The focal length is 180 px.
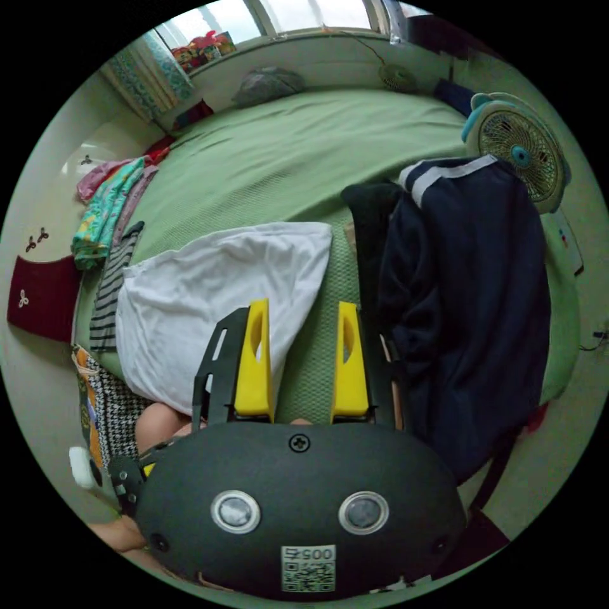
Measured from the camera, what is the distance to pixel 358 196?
0.178 metres

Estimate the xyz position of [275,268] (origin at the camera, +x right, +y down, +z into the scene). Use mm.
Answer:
(-50, -63, 272)

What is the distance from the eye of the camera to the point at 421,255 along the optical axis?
10.2 cm

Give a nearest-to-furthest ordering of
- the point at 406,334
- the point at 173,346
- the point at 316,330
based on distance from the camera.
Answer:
the point at 406,334 → the point at 316,330 → the point at 173,346

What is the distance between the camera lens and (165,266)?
337 mm

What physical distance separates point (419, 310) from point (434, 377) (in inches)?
1.79

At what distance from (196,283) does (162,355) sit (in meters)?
0.176

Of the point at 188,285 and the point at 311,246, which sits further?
the point at 188,285

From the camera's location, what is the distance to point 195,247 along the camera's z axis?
0.328 metres

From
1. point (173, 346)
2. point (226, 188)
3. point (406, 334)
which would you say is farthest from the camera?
point (226, 188)

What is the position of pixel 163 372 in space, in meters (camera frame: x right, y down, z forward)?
(-0.303, 0.135, 0.291)

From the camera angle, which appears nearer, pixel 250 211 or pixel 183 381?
pixel 183 381

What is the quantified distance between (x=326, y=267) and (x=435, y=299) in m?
0.183

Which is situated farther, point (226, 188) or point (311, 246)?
point (226, 188)

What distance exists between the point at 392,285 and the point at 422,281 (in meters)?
0.022

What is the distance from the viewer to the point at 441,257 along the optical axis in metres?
0.093

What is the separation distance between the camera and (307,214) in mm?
277

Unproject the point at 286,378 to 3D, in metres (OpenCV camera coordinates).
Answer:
(-0.029, 0.100, 0.244)

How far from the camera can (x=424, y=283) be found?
101 millimetres

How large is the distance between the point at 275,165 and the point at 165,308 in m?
0.414

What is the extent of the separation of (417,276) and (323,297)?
16.0cm

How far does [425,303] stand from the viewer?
0.100 metres

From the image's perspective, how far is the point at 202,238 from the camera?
11.91 inches
